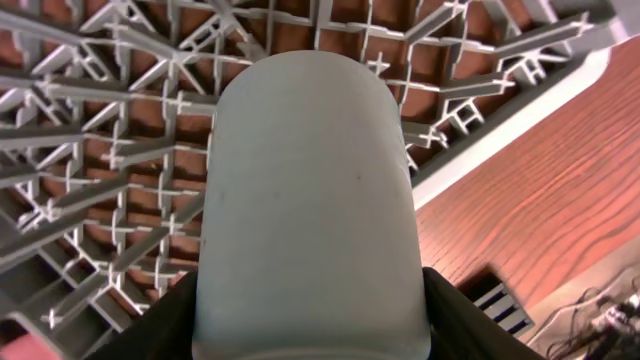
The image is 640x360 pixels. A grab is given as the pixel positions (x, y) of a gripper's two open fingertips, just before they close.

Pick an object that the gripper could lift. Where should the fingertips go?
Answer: [[125, 66], [163, 12]]

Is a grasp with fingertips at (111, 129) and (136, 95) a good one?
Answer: No

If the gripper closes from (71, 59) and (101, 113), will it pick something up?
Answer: Yes

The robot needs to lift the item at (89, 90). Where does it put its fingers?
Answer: [[81, 125], [87, 53]]

